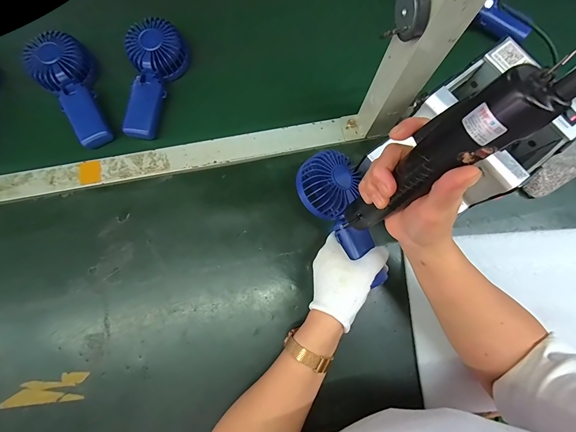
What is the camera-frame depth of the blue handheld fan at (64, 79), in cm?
43.3
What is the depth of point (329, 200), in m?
0.357
